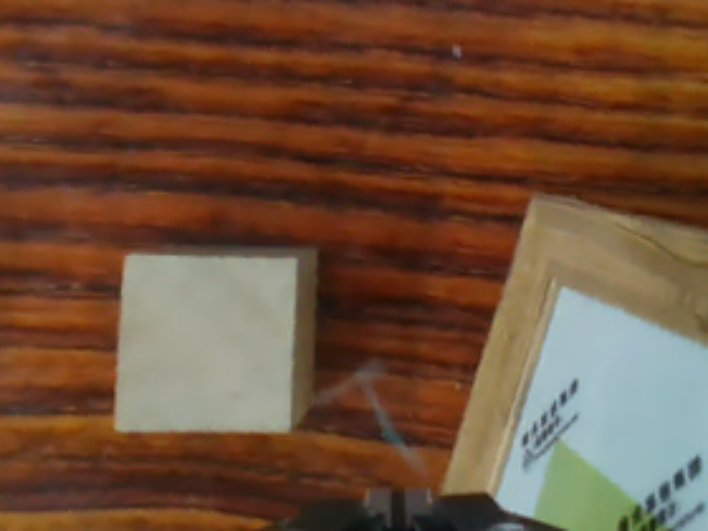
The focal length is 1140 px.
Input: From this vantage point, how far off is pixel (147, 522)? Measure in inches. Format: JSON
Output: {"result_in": 17}
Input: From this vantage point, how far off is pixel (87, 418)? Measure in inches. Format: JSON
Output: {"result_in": 17}
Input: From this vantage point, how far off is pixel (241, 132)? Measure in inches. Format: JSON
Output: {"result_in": 17}
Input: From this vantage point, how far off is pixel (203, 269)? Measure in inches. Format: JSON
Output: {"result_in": 15}
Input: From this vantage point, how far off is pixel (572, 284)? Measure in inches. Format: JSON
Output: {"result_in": 15}
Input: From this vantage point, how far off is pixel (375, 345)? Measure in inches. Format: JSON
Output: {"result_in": 17}
